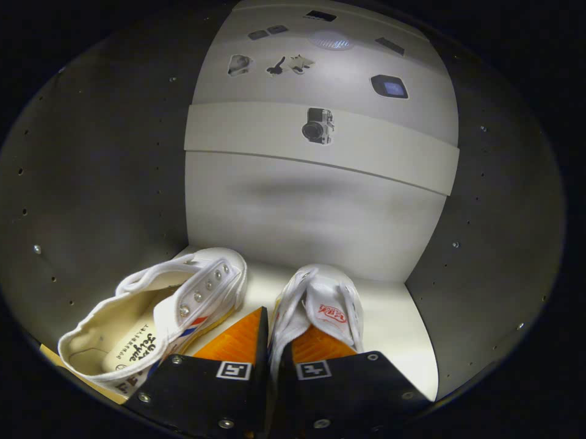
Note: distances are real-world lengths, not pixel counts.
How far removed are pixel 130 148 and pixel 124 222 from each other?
0.261 ft

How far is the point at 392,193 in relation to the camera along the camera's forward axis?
20.0cm

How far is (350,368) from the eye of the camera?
0.055 meters

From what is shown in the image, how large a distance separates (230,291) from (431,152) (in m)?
0.267

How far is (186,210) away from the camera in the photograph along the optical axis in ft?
0.787

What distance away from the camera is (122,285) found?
3.52 inches

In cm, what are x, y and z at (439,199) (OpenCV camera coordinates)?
(17.6, -2.9, 19.2)

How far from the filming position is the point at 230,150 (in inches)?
7.97

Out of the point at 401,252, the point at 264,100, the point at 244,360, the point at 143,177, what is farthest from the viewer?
the point at 401,252

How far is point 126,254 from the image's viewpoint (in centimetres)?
14.1

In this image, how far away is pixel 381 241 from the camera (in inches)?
8.83

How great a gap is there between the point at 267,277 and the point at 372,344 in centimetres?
15.1

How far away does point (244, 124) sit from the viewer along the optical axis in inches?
7.49

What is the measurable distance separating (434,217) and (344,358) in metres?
0.217

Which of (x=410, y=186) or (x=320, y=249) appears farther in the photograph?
(x=320, y=249)

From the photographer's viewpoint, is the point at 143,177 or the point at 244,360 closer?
the point at 244,360

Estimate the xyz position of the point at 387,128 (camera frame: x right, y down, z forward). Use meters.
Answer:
(0.103, -0.110, 0.175)
